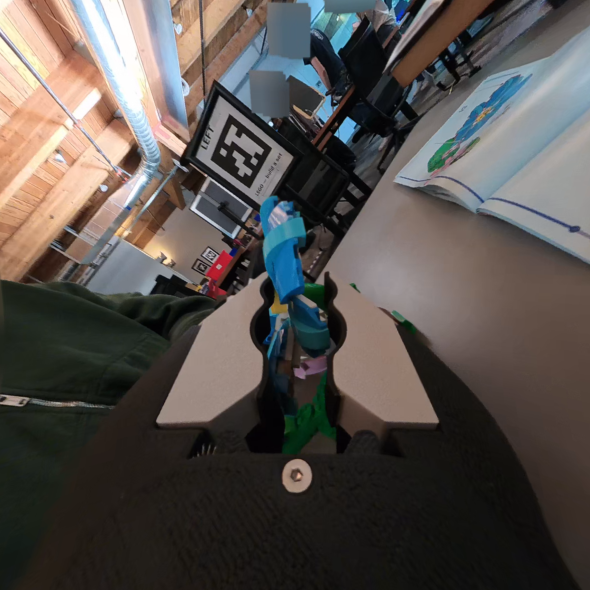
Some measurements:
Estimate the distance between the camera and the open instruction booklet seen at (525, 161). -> I'd estimate 0.16 meters.
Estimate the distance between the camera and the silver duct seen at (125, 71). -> I'd estimate 2.67 meters.
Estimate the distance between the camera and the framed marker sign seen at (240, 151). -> I'd estimate 0.82 meters.
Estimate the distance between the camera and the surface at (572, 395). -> I'd estimate 0.09 meters.
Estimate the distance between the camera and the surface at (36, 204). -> I'd estimate 3.84 meters.
